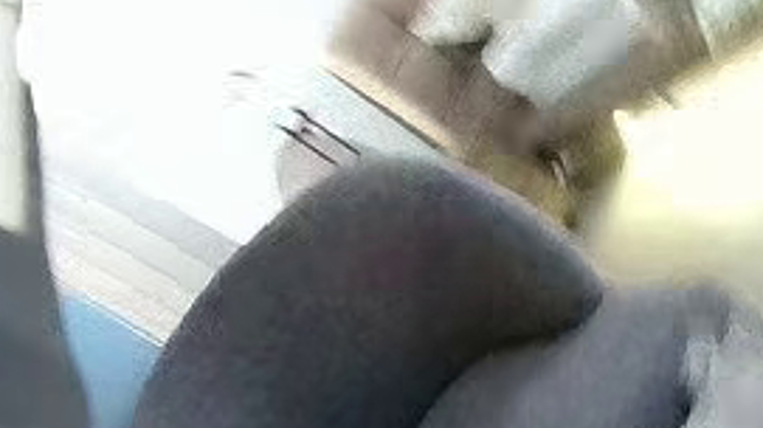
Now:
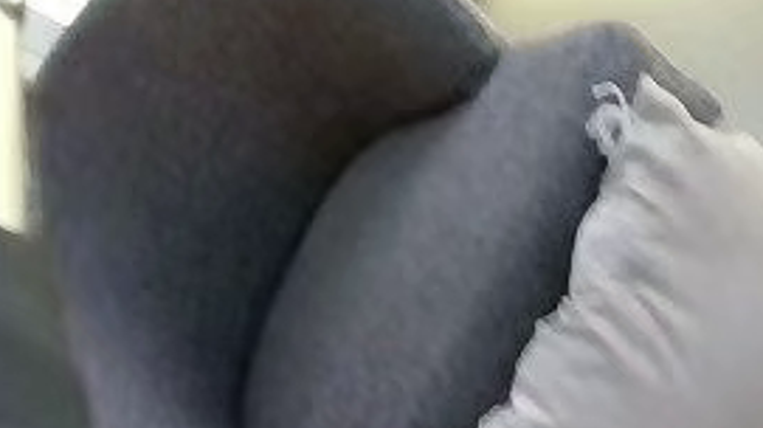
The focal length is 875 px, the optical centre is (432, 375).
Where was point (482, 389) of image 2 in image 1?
out of view
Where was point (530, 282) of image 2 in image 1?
out of view
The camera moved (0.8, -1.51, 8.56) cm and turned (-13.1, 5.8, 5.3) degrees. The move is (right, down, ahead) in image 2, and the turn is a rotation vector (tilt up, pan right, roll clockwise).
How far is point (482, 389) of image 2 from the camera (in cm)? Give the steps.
In image 1: out of view, so can't triangulate
Depth by eye ≈ 67.6 cm
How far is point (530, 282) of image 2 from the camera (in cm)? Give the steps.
In image 1: out of view, so can't triangulate
Depth by eye ≈ 67.7 cm
